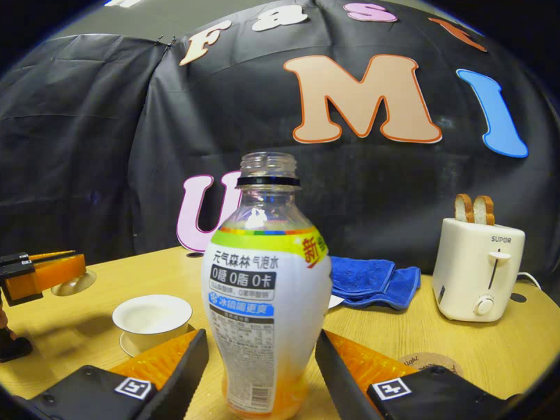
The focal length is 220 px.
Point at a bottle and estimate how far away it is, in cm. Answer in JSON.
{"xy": [265, 278], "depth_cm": 8.9}
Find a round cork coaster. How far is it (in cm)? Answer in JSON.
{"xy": [416, 360], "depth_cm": 17.2}
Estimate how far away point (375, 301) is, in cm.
31.9
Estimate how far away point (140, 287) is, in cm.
41.0
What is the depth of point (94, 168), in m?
0.695
